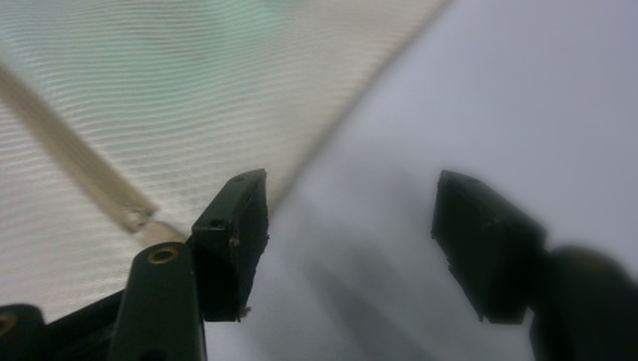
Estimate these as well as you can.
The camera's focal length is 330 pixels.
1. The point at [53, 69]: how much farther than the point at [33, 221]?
1.6 inches.
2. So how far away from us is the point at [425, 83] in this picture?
6.7 inches.
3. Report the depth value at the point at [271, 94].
6.6 inches.
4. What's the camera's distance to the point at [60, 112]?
6.7 inches.
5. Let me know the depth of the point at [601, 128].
6.0 inches.
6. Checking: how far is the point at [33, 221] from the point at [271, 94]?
4.8 inches.
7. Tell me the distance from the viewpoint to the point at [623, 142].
5.9 inches.
